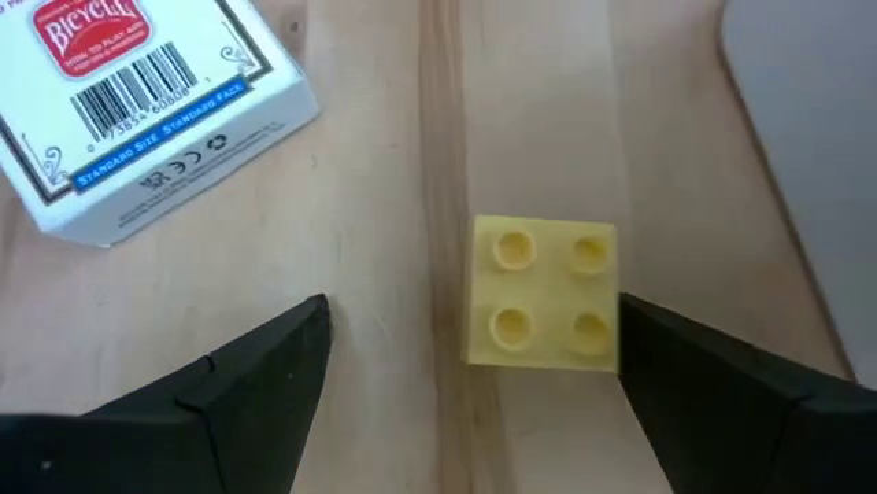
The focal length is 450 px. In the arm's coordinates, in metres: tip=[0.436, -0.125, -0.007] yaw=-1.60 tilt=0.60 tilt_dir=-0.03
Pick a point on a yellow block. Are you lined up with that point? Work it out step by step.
Yellow block: pixel (540, 291)
Going straight down, the gripper lands at: (479, 323)
Offset right in the picture ≈ 0.011 m
Offset up in the picture ≈ 0.004 m
Picture right, in the arm's axes = (cos(yaw), sin(yaw)) = (cos(-1.60), sin(-1.60)) = (-0.029, -1.000)
Picture up, in the arm's axes = (-sin(yaw), cos(yaw)) = (1.000, -0.029)
Move = offset right × picture right + offset up × picture up = 0.011 × (-0.029, -1.000) + 0.004 × (1.000, -0.029) = (0.004, -0.011) m
Target = tip + move = (0.436, -0.125) + (0.004, -0.011) = (0.440, -0.136) m
Length of the move = √(0.004² + (-0.011)²) = 0.012 m
Lined up (within 0.02 m)? 0.012 < 0.02, so yes
